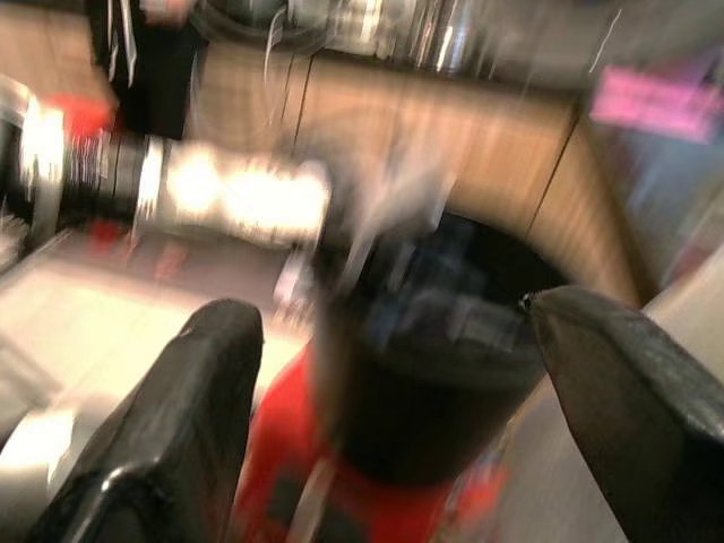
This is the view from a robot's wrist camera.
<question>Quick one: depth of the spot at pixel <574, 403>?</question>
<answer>Close to 8.8 centimeters.</answer>
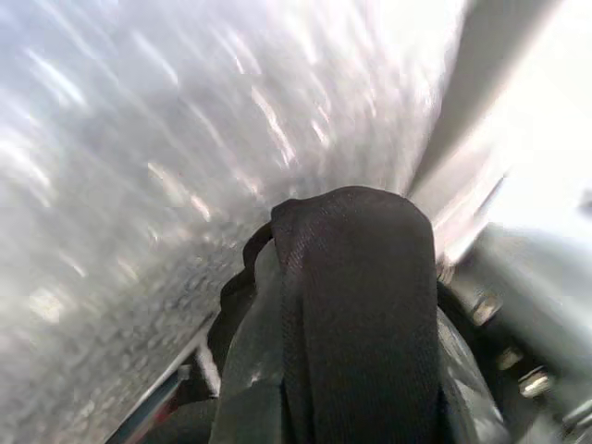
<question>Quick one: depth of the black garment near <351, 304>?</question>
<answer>Close to 5.9 centimeters.</answer>
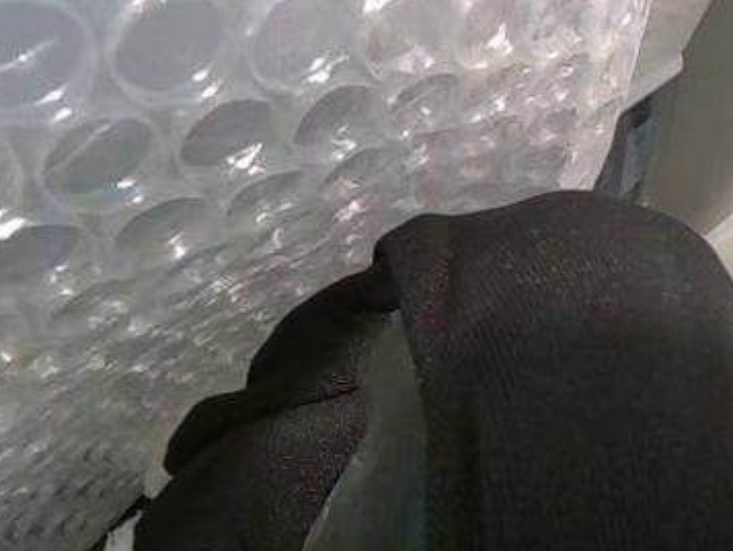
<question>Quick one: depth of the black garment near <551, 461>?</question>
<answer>Close to 5.6 centimeters.</answer>
